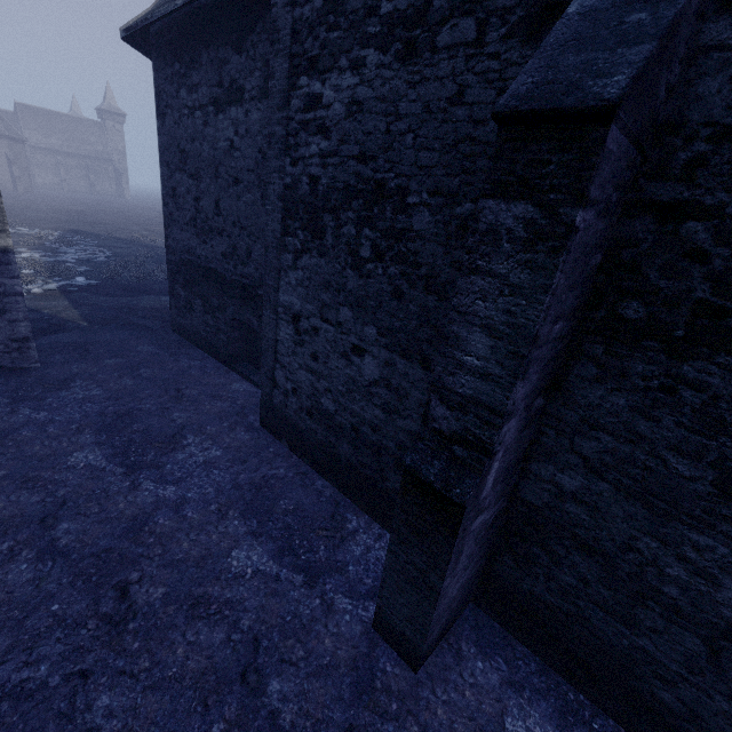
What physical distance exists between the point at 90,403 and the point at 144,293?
29.3 feet

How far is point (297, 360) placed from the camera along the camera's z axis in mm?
5910

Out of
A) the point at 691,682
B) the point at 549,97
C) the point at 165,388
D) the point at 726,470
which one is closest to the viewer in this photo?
the point at 549,97

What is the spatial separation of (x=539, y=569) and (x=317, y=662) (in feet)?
7.88

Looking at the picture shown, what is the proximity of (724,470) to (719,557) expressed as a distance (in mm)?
688

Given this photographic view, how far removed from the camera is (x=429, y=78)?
11.5 feet

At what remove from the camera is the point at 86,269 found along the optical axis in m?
16.5

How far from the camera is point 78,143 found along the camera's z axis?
67.6 metres

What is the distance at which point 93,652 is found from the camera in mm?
3432

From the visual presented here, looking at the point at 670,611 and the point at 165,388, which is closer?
the point at 670,611

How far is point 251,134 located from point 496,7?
197 inches

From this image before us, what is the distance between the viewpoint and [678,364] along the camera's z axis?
2.65 meters

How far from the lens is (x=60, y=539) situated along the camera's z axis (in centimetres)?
443

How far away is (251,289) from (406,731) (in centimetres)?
726

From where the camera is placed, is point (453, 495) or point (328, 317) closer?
point (453, 495)

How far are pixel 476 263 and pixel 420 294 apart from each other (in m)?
1.55

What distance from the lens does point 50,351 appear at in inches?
350

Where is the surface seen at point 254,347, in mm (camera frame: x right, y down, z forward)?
(-2749, -465, 9023)

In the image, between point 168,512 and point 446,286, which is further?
point 168,512

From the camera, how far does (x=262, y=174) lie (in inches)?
264

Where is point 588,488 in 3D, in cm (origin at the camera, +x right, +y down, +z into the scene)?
(197, 109, 324)

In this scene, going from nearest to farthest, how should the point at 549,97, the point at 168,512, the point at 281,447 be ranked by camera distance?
1. the point at 549,97
2. the point at 168,512
3. the point at 281,447

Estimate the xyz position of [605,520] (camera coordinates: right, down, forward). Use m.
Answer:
(2.09, 1.35, 3.20)
